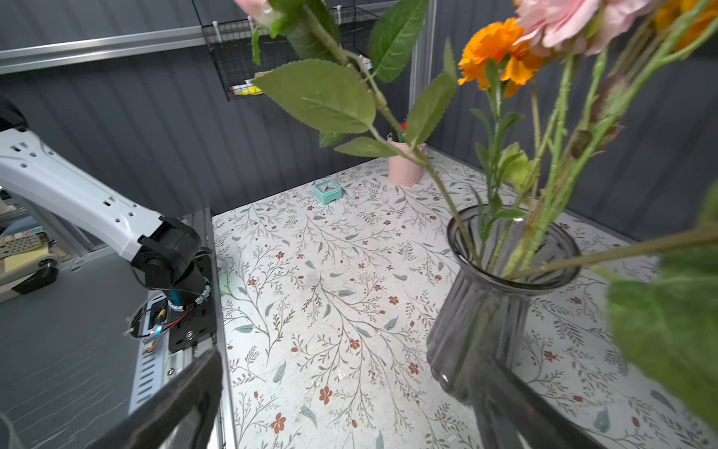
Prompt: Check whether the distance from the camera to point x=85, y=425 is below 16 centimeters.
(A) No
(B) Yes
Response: (A)

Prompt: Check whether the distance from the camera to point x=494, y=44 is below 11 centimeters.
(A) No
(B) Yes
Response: (A)

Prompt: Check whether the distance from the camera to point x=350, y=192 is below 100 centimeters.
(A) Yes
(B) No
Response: (A)

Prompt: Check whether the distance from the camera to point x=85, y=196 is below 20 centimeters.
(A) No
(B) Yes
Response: (A)

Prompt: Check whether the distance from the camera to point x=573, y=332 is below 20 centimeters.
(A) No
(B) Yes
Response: (A)

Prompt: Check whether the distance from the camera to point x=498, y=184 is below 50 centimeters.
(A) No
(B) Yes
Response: (B)

